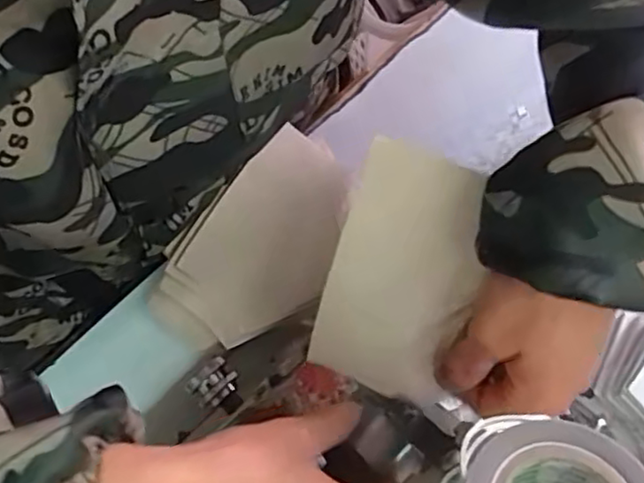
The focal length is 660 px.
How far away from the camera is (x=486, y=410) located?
0.339 metres

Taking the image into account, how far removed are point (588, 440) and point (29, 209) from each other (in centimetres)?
25.5

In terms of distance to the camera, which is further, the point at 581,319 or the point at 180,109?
the point at 180,109

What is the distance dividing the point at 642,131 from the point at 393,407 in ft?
0.642

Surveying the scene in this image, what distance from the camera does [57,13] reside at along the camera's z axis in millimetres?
262

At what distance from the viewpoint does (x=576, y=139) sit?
0.928ft

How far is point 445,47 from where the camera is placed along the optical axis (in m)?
0.577

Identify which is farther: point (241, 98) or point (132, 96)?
point (241, 98)

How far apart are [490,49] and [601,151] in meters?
0.326

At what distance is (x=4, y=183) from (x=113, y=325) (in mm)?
263

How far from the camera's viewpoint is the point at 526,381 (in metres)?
0.306

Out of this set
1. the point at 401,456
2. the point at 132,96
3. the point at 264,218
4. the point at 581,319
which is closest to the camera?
the point at 581,319

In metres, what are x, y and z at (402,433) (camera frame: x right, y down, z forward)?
(0.046, 0.109, 0.371)

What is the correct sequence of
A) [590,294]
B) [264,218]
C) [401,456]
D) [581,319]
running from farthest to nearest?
1. [264,218]
2. [401,456]
3. [581,319]
4. [590,294]

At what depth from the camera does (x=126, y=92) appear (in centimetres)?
32.6

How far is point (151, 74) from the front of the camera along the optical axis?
32.8cm

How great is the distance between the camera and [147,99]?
33.8 cm

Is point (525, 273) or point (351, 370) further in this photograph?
point (351, 370)

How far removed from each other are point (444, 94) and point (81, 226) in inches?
13.97

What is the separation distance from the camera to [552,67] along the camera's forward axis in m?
0.326

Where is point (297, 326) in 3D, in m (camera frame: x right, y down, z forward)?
(-0.019, 0.066, 0.506)

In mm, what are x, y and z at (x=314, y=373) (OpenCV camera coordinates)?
(-4, 77, 383)

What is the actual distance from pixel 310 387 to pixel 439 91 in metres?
0.313
